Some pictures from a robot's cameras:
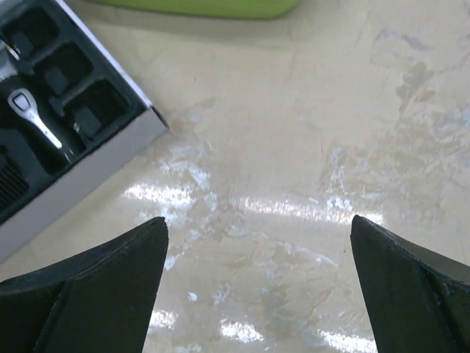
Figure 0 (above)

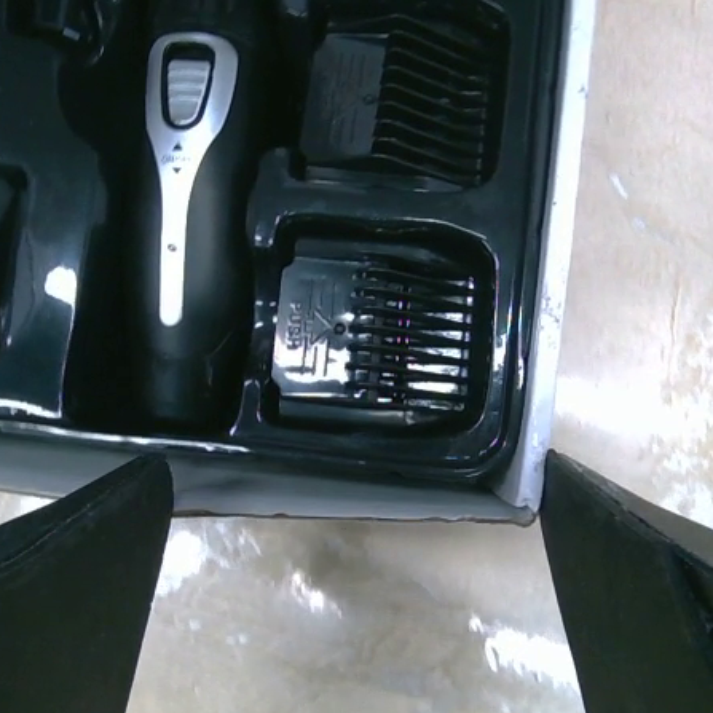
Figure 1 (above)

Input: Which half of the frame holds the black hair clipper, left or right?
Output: left
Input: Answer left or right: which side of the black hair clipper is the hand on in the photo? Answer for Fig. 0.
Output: right
